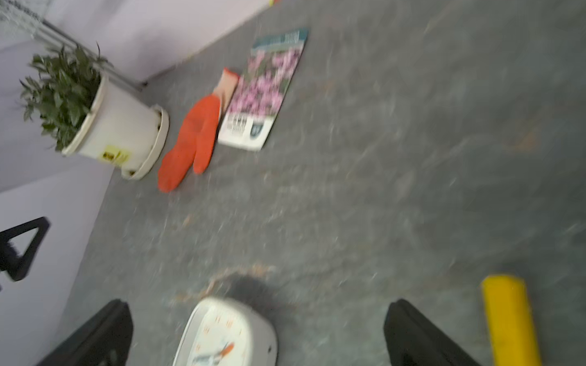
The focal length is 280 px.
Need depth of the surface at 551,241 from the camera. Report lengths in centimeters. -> It's roughly 18.5 cm from the lens.
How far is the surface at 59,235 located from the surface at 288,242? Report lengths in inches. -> I'd say 25.7 in.
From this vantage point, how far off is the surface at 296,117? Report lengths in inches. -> It's about 13.1 in away.
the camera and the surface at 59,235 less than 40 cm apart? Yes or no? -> No
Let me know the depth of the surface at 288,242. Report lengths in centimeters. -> That's 28.6 cm.
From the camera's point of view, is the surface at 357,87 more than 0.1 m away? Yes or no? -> Yes
